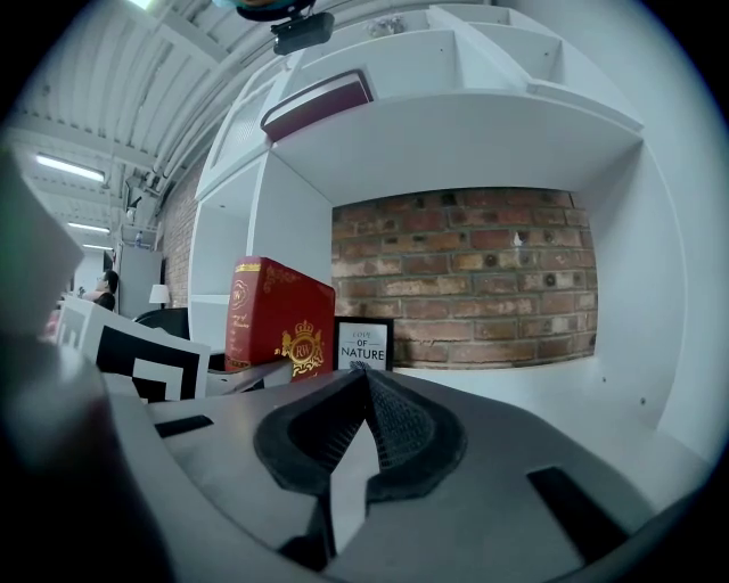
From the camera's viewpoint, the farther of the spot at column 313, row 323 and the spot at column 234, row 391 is the spot at column 313, row 323.
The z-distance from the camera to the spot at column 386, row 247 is 0.476 metres.
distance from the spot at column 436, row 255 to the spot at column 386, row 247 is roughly 0.138 metres
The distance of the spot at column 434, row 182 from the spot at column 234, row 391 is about 0.469 metres.
